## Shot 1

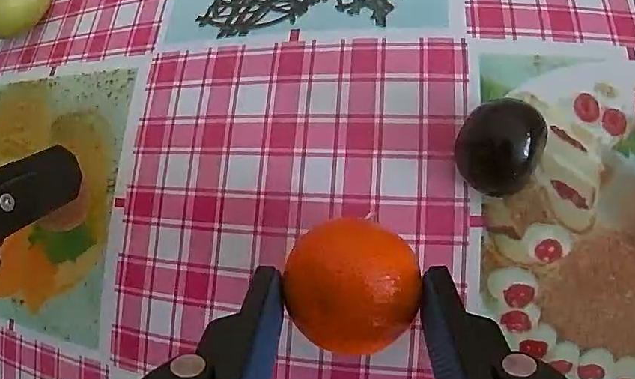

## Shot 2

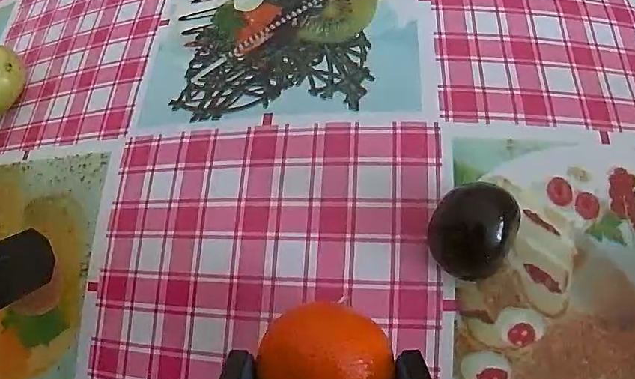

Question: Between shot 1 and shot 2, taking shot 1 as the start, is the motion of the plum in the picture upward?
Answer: no

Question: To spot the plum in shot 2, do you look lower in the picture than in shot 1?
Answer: yes

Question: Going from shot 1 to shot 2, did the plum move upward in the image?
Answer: no

